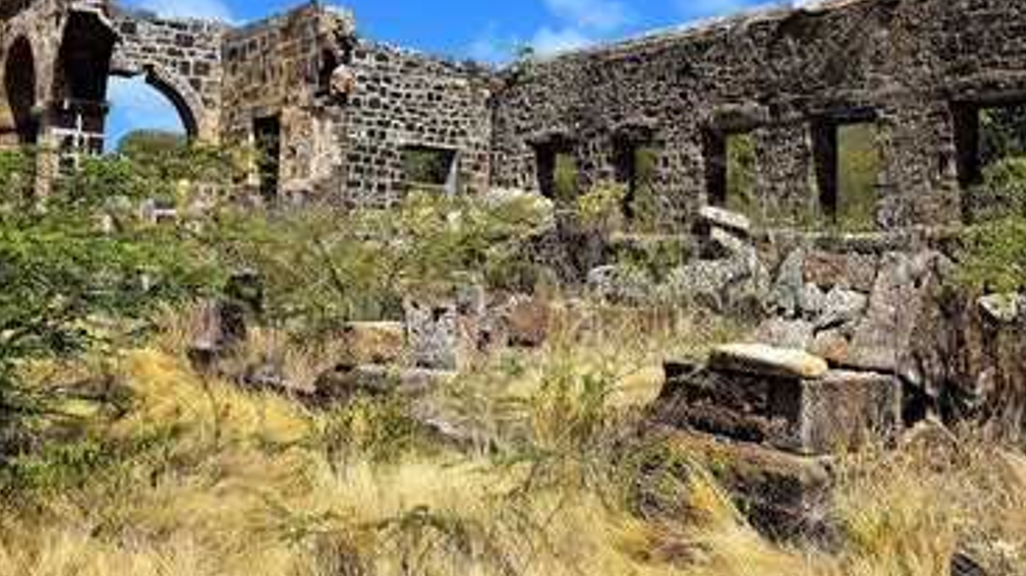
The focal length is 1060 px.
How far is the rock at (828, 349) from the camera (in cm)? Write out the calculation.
Opposite edges: (813, 338), (846, 357)
True size: about 19.5 cm
Size in pixels = sqrt((846 - 813)^2 + (357 - 338)^2) = 38 px
Distance from the camera = focal length * true size / size in pixels = 1060 * 19.5 / 38 = 543.9 cm
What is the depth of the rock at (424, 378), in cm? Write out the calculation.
Opposite edges: (399, 378), (455, 378)
True size: about 32.7 cm
Size in pixels = 455 - 399 = 56 px
Distance from the camera = focal length * true size / size in pixels = 1060 * 32.7 / 56 = 619.0 cm
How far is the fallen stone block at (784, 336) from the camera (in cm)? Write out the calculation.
Opposite edges: (755, 329), (814, 337)
True size: about 32.4 cm
Size in pixels = sqrt((814 - 755)^2 + (337 - 329)^2) = 60 px
Distance from the camera = focal length * true size / size in pixels = 1060 * 32.4 / 60 = 572.4 cm
